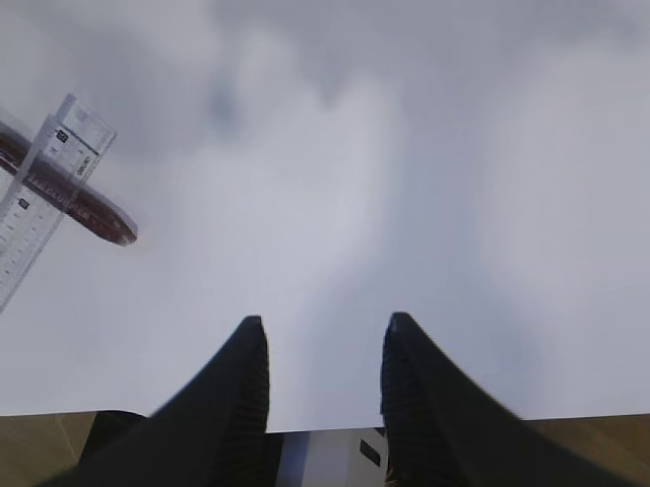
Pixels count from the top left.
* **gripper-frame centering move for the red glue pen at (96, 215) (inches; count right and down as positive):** -4.5, 1.2
